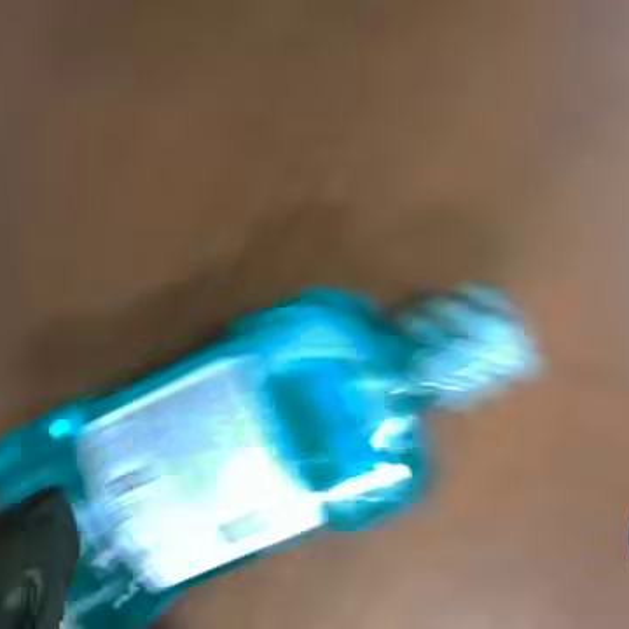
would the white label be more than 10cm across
nope

